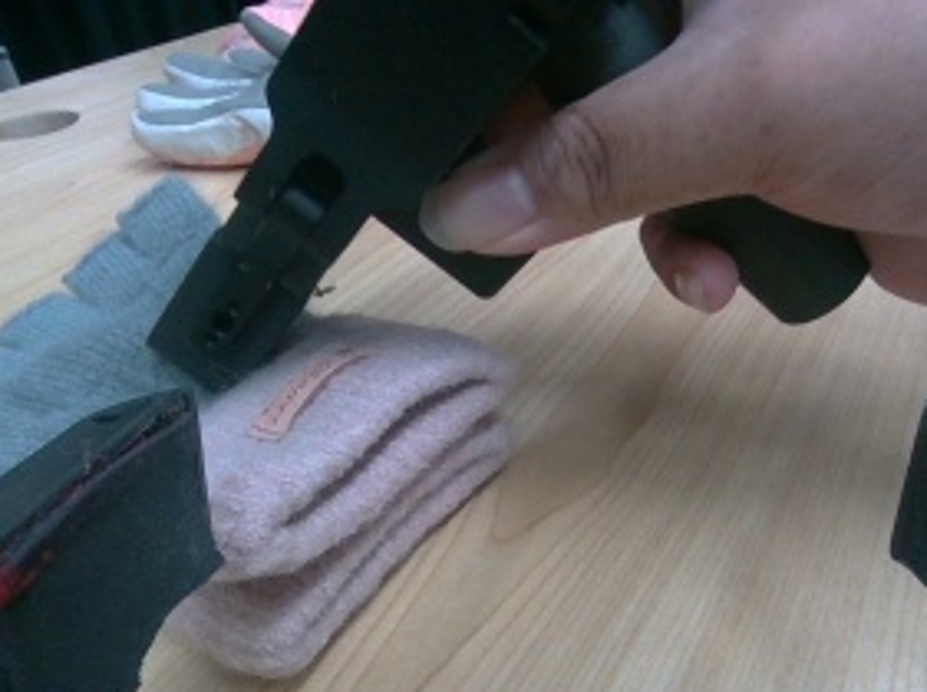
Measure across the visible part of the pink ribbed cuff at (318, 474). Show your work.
Physical size ≈ 5.1 cm
Edges: (233, 393), (404, 557)
Apparent size = √((404 − 233)² + (557 − 393)²) = 237 px
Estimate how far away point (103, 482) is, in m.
0.070
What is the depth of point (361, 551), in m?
0.145
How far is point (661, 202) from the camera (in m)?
0.120
